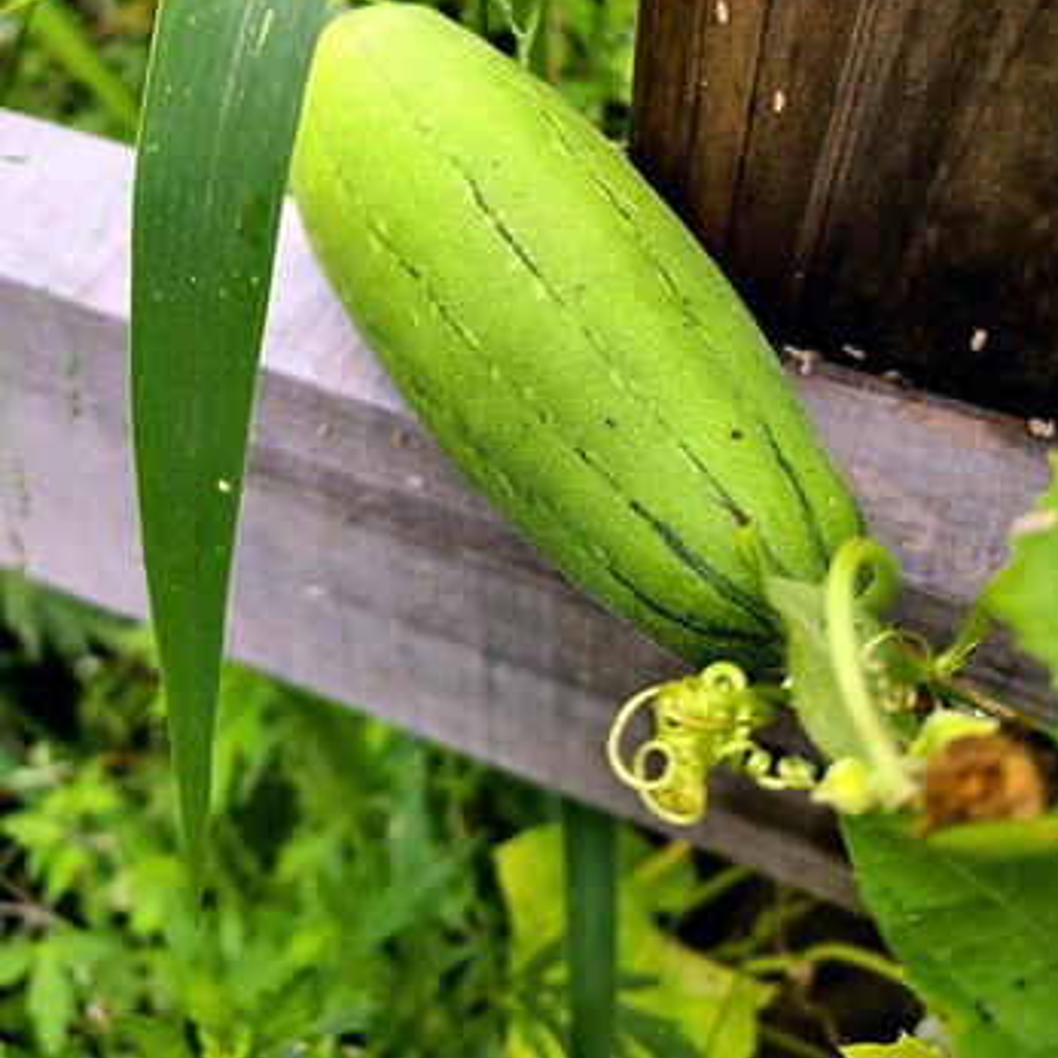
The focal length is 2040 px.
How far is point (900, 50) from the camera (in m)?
0.447
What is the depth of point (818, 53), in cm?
45.8
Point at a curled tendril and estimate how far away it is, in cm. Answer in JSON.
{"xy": [702, 742], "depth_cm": 42.5}
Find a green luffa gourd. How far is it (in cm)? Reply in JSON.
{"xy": [562, 330], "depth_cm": 44.8}
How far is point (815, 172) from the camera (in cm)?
48.7
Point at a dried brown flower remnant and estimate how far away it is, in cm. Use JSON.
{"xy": [983, 782], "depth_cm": 35.4}
